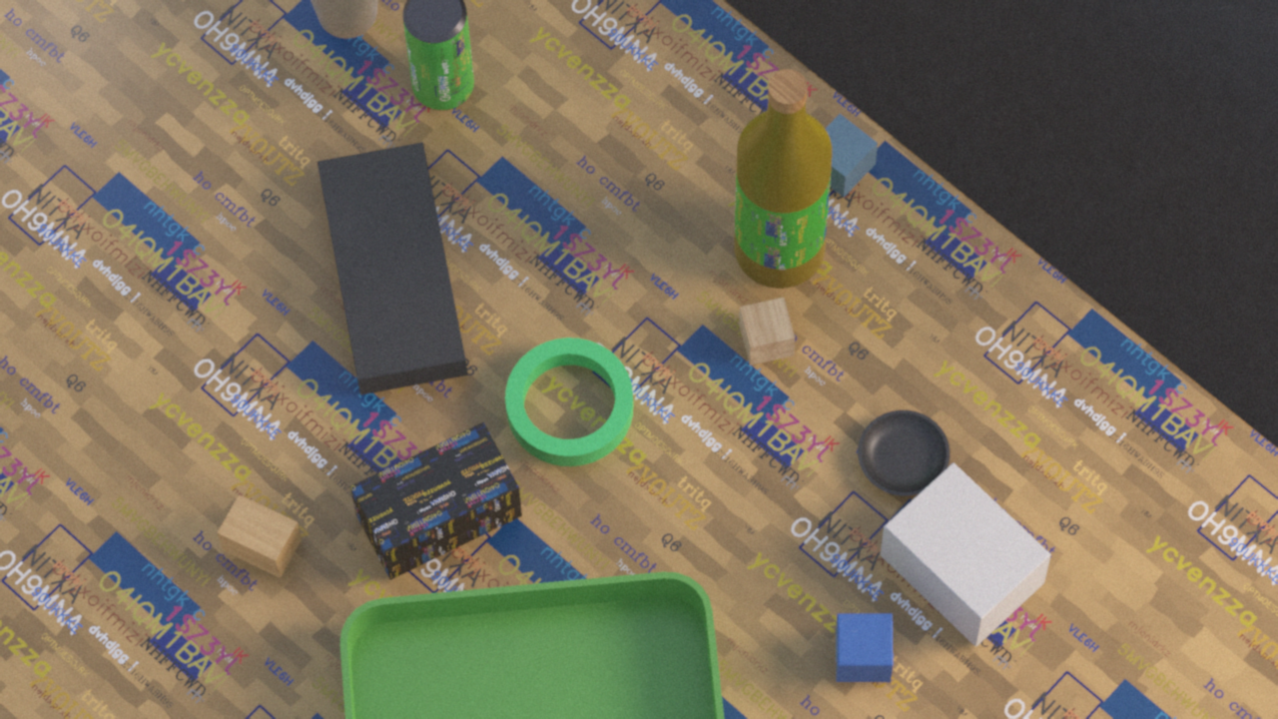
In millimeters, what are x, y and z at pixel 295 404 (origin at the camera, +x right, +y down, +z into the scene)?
(-283, 37, 3500)

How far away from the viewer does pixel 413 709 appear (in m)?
3.394

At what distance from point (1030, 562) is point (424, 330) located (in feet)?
1.753

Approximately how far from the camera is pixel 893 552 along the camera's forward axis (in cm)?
341.1

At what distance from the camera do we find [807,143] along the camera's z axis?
131.40 inches

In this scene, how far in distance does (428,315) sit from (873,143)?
1.306 feet

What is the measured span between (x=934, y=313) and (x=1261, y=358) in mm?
737

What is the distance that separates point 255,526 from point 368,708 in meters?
0.173

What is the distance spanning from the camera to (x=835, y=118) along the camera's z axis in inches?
139.78

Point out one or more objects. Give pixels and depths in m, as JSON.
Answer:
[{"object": "bowl", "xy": [903, 451], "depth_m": 3.474}]

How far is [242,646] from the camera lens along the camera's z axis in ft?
11.218

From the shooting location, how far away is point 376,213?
3529 mm

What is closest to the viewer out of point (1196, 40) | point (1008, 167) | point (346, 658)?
point (346, 658)

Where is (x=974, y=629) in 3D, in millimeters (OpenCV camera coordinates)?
(268, 215, 3382)

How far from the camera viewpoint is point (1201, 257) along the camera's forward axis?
409.4 centimetres

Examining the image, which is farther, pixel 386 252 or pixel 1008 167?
pixel 1008 167

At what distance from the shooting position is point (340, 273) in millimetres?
3508

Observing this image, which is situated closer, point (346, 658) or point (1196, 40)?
point (346, 658)
